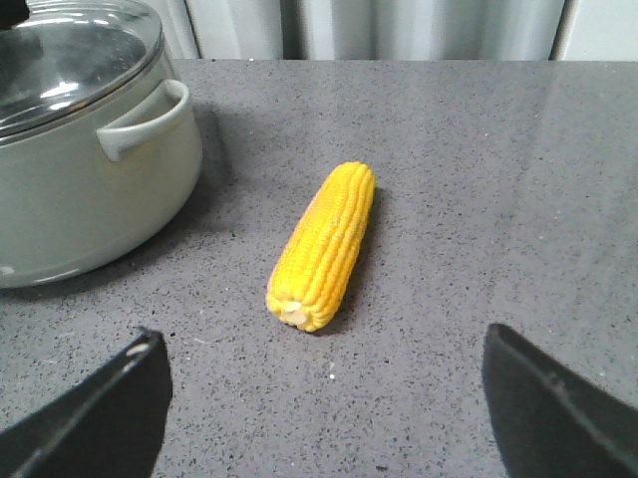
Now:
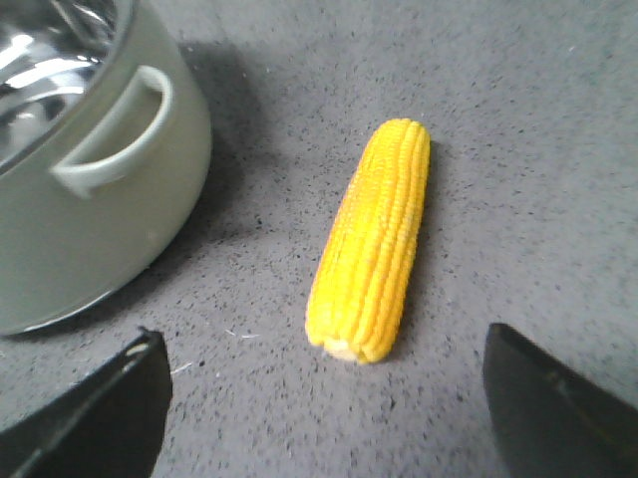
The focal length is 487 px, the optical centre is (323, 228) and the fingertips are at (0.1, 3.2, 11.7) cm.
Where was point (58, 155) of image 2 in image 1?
[99, 124]
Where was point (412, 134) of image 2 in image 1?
[361, 171]
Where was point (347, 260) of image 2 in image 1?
[304, 245]
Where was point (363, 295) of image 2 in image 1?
[314, 267]
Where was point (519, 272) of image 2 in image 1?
[438, 277]
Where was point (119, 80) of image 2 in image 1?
[147, 86]
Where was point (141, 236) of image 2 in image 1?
[140, 212]
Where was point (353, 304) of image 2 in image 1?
[306, 273]
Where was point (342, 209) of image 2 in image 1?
[303, 217]
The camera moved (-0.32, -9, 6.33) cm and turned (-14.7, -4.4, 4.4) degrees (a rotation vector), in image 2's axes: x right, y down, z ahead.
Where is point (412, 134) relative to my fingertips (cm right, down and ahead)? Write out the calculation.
Same point in image 1: (361, 171)
Lens distortion: small
With the camera's turn undone = (361, 171) rotated by (14.7, 4.4, -4.4) degrees = (393, 32)
Disparity in y = 32 - 134 = -102 px
Pixels from centre = 32 - 228 = -196 px
Depth = (focal length * move down - pixels from centre * move ahead) / disparity = (487 * (-9) - (-196) * 6.33) / (-102) = (-4383 - (-1240.68)) / (-102) = -3142.32 / (-102) = 30.8 cm
Right of the camera = (x - centre x) * depth / focal length = (412 - 323) * 30.8 / 487 = 5.6 cm
Down from the camera = (y - centre y) * depth / focal length = (134 - 228) * 30.8 / 487 = -5.9 cm
Offset = (right, down, depth) - fingertips = (5.6, -5.9, 30.8) - (0.1, 3.2, 11.7) = (5.5, -9.1, 19.1) cm
Between the fingers? no
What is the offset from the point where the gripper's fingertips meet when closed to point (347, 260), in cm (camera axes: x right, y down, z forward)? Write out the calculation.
Same point in image 1: (304, 245)
Lens distortion: small
With the camera's turn undone = (304, 245) rotated by (14.7, 4.4, -4.4) degrees = (338, 118)
Disparity in y = 118 - 260 = -142 px
Pixels from centre = 118 - 228 = -110 px
Depth = (focal length * move down - pixels from centre * move ahead) / disparity = (487 * (-9) - (-110) * 6.33) / (-142) = (-4383 - (-696.3)) / (-142) = -3686.7 / (-142) = 26.0 cm
Right of the camera = (x - centre x) * depth / focal length = (347 - 323) * 26.0 / 487 = 1.3 cm
Down from the camera = (y - centre y) * depth / focal length = (260 - 228) * 26.0 / 487 = 1.7 cm
Offset = (right, down, depth) - fingertips = (1.3, 1.7, 26.0) - (0.1, 3.2, 11.7) = (1.2, -1.5, 14.3) cm
Between the fingers? no
